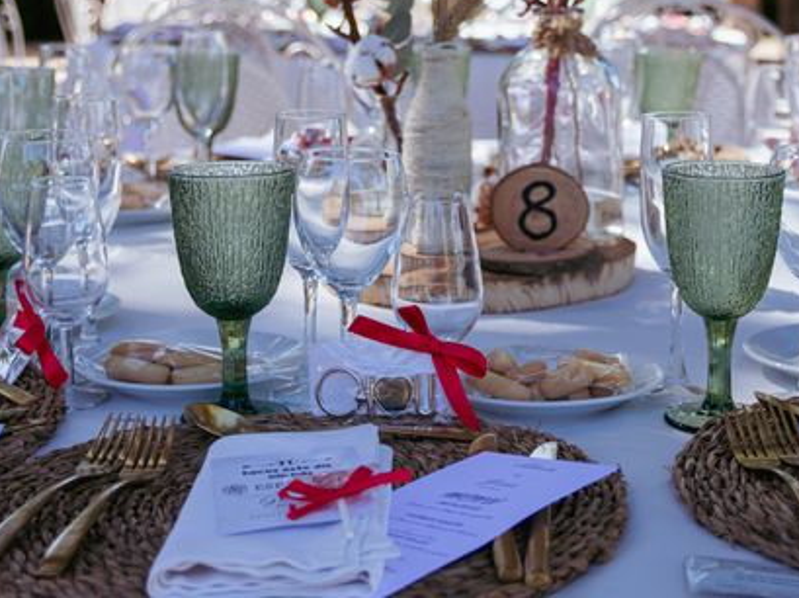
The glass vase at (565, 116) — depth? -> 195 cm.
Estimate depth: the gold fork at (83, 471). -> 128 cm.
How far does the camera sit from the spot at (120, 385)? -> 145 cm.
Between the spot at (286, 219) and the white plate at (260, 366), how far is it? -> 13 cm.
